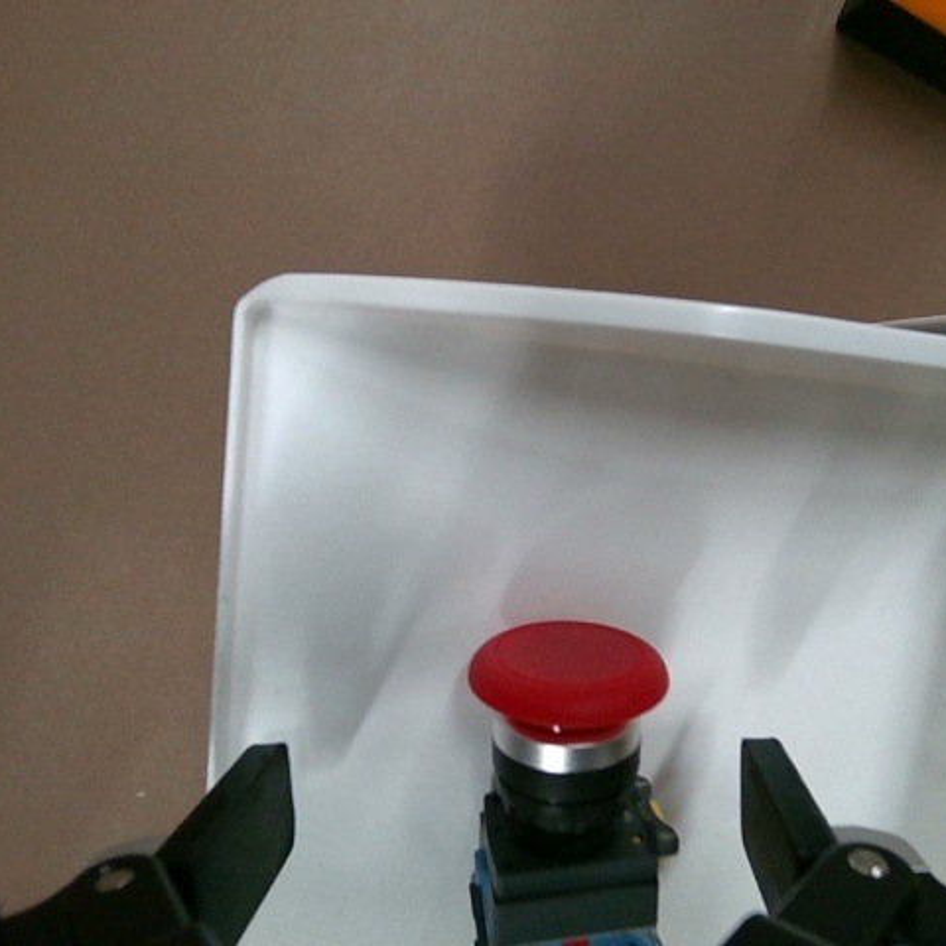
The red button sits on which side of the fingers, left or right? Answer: right
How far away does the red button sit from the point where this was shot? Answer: 0.146m
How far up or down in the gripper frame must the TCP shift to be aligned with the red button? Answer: 0.022m up
